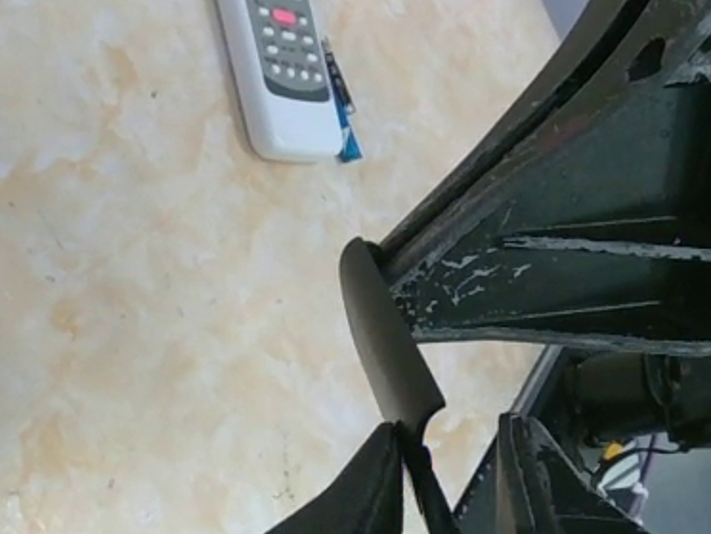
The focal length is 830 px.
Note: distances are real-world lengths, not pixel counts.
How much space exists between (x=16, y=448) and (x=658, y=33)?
0.246 meters

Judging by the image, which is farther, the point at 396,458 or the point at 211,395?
the point at 211,395

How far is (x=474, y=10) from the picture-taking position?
605 millimetres

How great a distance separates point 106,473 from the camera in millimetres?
313

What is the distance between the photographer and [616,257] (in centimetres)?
17.6

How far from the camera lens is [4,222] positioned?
0.312 metres

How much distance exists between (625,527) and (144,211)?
0.289m

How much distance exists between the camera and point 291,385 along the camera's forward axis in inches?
15.34

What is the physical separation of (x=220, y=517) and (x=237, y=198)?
5.66 inches

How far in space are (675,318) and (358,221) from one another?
0.937 feet

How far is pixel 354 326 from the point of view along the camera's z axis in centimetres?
17.6

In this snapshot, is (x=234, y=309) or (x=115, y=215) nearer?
(x=115, y=215)

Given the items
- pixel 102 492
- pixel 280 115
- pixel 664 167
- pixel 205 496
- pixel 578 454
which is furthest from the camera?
pixel 578 454

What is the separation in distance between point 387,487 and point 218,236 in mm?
272

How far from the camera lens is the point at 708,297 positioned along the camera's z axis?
170 millimetres

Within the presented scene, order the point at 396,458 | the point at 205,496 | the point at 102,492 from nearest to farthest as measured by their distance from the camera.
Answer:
the point at 396,458 → the point at 102,492 → the point at 205,496

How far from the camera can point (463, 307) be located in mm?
179

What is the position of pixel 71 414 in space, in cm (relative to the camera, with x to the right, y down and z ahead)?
(-10.2, 5.4, 31.0)

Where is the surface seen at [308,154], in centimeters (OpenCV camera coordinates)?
(-2.2, -5.5, 41.8)

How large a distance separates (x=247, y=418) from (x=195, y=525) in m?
0.052

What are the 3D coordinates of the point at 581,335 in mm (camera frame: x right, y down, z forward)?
(50, 15, 177)

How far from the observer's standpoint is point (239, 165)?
401 millimetres

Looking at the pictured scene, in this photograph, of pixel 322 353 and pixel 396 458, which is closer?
pixel 396 458
